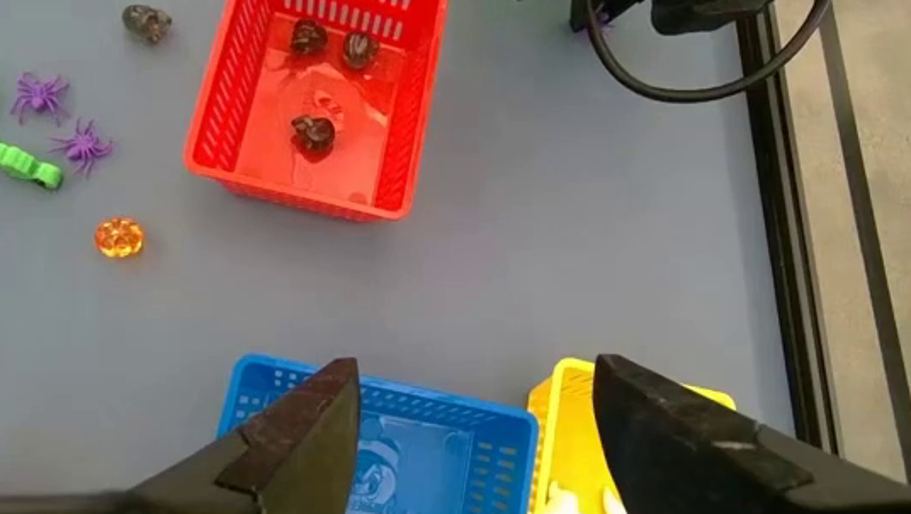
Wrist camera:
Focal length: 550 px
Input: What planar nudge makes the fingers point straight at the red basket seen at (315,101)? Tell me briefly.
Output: 0.078 meters to the left and 0.048 meters up, roughly.
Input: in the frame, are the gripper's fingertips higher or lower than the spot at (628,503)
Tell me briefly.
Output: In the frame, the gripper's fingertips appear higher than the spot at (628,503).
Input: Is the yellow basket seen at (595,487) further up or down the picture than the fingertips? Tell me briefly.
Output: The yellow basket seen at (595,487) is further down in the picture.
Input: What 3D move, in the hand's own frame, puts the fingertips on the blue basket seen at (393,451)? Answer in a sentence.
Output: Shift 0.027 meters to the left, 0.139 meters down and 0.167 meters forward.
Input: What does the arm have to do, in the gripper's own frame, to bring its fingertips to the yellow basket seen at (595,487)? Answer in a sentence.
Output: The gripper should go 0.096 meters to the right, 0.175 meters down and 0.180 meters forward.
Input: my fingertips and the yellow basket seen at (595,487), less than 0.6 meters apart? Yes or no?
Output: Yes.
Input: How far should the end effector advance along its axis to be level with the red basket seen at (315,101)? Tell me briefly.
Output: 0.267 meters in the pointing direction.
